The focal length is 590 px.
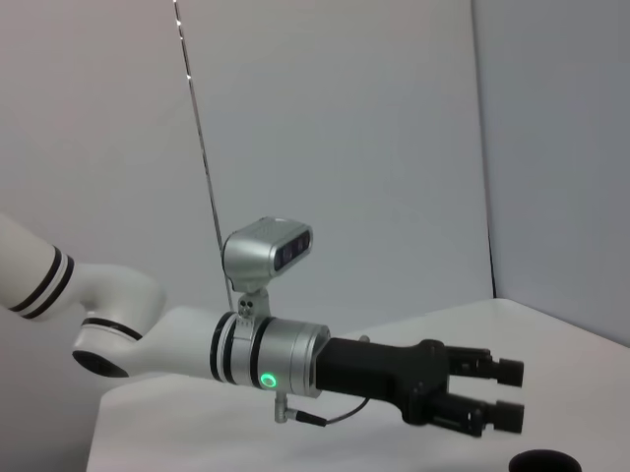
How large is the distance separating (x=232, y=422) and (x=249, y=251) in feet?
0.914

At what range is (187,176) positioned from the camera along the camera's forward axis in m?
0.779

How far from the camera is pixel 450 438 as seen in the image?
1.828 feet

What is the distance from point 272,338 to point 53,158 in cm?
43.0

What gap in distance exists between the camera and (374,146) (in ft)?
2.769

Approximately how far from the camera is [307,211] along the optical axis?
833mm

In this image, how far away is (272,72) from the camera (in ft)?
2.577

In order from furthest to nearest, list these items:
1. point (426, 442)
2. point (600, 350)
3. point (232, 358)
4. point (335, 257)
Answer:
point (335, 257), point (600, 350), point (426, 442), point (232, 358)

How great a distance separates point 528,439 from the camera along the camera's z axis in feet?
1.764

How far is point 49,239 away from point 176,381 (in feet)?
0.788

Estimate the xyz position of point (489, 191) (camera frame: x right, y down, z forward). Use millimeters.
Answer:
(254, -70, 905)

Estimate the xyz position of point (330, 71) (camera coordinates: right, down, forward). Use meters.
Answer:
(0.012, -0.225, 0.808)

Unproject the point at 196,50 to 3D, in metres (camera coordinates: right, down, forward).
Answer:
(-0.158, -0.235, 0.754)

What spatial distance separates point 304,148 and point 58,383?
44.3 cm

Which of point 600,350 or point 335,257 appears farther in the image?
point 335,257

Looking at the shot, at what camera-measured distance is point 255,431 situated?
2.027 feet

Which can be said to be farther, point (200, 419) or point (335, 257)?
point (335, 257)

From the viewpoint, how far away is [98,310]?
20.25 inches

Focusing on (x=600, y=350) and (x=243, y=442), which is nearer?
(x=243, y=442)

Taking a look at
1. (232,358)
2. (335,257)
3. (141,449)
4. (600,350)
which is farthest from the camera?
(335,257)

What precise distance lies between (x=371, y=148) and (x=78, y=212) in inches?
15.65

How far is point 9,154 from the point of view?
0.717 meters

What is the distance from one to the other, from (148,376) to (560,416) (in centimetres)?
51.4
